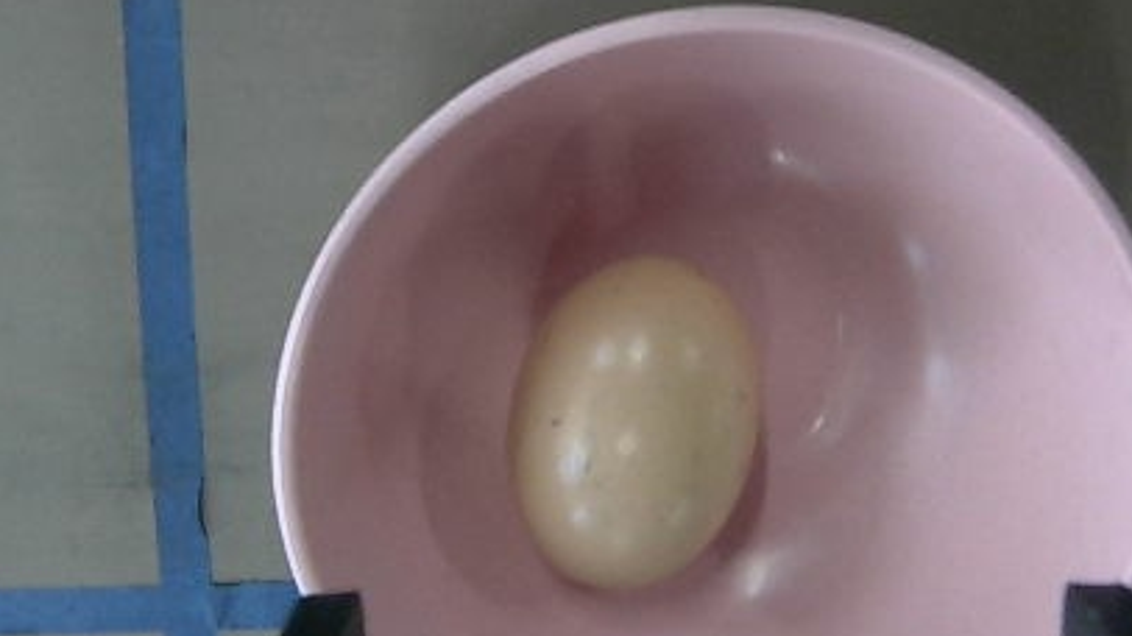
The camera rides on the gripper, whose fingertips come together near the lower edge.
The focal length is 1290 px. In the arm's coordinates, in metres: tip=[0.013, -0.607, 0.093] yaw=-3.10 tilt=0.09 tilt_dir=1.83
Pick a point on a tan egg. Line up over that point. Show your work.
Tan egg: pixel (637, 389)
Going straight down, the gripper lands at: (673, 458)
Offset right in the image: about -0.006 m
Offset up in the image: about 0.011 m
Image right, in the arm's axes = (cos(yaw), sin(yaw)) = (cos(-3.10), sin(-3.10)) = (-0.999, -0.042)
Image up, in the arm's axes = (-sin(yaw), cos(yaw)) = (0.042, -0.999)
Move = offset right * image right + offset up * image up = -0.006 * (-0.999, -0.042) + 0.011 * (0.042, -0.999) = (0.006, -0.011) m
Goal = tip + move = (0.013, -0.607) + (0.006, -0.011) = (0.019, -0.618) m
Distance to move = sqrt(0.006^2 + (-0.011)^2) = 0.013 m
Lined up before moving (within 0.02 m)? 0.013 < 0.02, so yes
